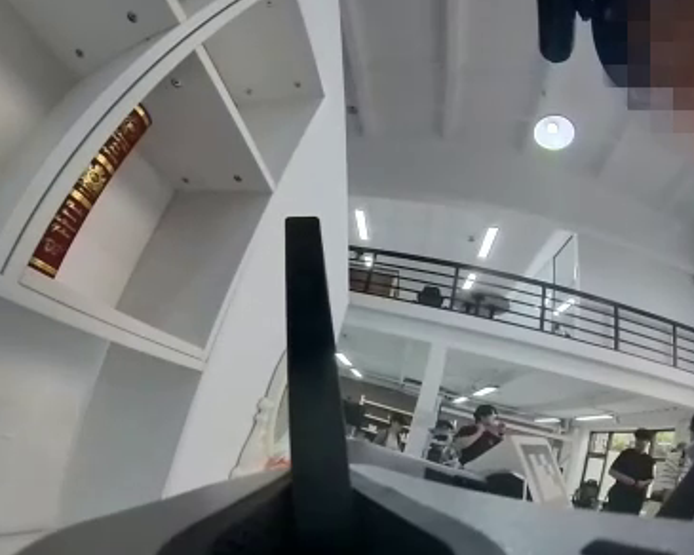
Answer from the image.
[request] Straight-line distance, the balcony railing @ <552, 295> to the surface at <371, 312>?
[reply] Approx. 9.3 ft.
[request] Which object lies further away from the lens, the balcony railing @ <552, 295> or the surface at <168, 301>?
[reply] The balcony railing @ <552, 295>.
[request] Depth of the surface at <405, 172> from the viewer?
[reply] Approx. 16.1 ft.
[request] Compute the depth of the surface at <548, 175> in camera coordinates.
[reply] Approx. 13.6 ft.
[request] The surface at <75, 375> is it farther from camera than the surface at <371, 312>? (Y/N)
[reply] N.
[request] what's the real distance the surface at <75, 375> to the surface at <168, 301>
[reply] Approx. 0.8 ft.
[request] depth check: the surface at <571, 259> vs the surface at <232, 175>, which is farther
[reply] The surface at <571, 259>.
